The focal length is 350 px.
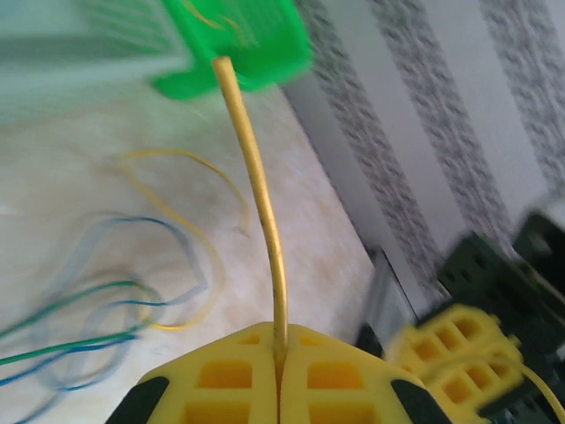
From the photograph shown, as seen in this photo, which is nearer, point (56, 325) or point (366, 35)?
point (56, 325)

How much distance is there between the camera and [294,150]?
0.562 meters

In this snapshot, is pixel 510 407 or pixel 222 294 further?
pixel 222 294

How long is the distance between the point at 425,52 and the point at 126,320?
568mm

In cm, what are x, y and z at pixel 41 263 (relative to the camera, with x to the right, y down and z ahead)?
(-15.5, 3.2, 22.7)

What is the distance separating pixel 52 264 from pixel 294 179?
0.360 m

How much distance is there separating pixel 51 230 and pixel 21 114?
79 millimetres

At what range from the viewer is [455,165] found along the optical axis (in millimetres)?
603

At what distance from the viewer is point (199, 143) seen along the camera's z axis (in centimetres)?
38.6

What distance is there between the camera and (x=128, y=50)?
299 millimetres

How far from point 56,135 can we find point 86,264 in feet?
0.332

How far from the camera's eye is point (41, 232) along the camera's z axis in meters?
0.233

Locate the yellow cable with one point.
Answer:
(257,177)

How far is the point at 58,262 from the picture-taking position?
23.5 centimetres

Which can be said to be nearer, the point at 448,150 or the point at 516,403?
the point at 516,403

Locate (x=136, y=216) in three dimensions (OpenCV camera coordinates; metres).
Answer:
(-0.119, 0.002, 0.294)

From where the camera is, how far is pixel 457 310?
0.563ft

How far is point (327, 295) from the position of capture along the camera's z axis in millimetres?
500
